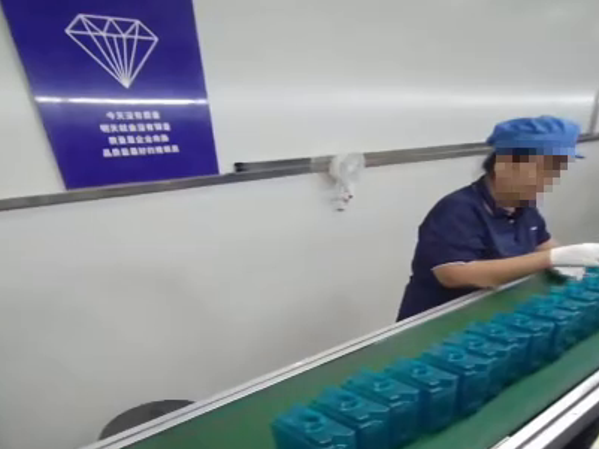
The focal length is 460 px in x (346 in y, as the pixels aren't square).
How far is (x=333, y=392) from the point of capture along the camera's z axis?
1.832ft

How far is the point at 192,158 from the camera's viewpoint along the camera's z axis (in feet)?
5.235

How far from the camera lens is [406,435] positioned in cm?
55.7

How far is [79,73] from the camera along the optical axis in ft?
4.400

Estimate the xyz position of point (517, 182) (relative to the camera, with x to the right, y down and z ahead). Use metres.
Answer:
(0.588, -0.122, 1.427)

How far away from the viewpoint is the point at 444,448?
0.564m

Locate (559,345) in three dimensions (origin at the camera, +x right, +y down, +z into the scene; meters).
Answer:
(0.487, 0.298, 0.852)

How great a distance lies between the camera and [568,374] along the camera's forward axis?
0.790 metres

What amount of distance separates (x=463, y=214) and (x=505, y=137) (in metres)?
0.262

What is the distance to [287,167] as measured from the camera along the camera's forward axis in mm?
1944

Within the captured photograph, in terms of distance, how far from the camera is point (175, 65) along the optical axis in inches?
58.96

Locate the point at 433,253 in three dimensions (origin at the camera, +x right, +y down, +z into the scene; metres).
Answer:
(0.395, 0.128, 1.448)

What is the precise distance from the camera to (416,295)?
1.579 metres
